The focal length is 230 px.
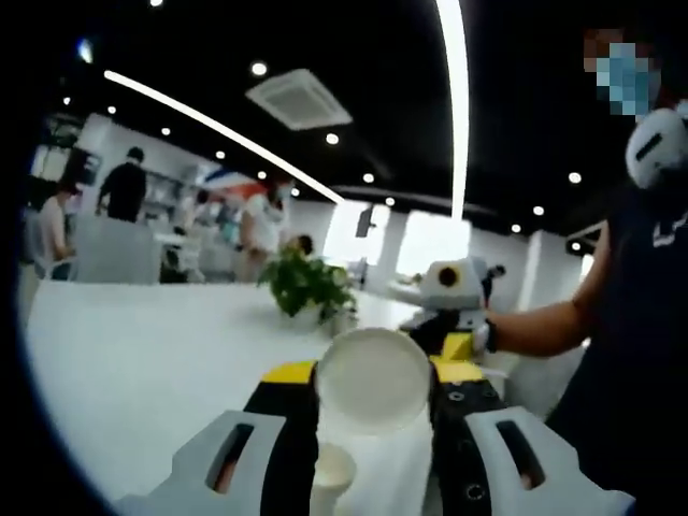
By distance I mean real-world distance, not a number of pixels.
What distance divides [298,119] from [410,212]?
417.2 cm

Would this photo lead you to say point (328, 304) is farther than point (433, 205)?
No

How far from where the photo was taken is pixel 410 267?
5.78 metres

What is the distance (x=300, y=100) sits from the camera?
184.1 cm

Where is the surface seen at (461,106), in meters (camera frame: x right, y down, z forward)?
(0.808, -1.357, 1.515)

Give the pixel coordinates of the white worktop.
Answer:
(141,344)

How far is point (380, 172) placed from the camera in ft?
14.19

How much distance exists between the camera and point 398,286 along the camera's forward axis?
3718 mm

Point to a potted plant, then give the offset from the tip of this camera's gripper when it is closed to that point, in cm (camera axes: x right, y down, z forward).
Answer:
[306,289], offset (-21.5, 4.0, 67.3)

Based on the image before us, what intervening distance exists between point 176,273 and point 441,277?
284.0 centimetres

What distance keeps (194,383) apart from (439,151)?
3.59 m

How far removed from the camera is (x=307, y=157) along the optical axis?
14.239 feet

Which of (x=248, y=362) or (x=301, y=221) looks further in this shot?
(x=301, y=221)

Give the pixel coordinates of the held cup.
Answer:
(372, 383)

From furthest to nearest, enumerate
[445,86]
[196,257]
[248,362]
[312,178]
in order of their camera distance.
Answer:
[312,178] > [196,257] > [445,86] > [248,362]

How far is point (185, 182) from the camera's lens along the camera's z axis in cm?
350.6

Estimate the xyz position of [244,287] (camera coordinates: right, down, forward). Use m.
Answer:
(-0.721, 0.135, 1.201)

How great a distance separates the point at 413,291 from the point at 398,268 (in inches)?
95.41

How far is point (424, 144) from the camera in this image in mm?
2939

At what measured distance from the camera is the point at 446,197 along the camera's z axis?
4.68 meters
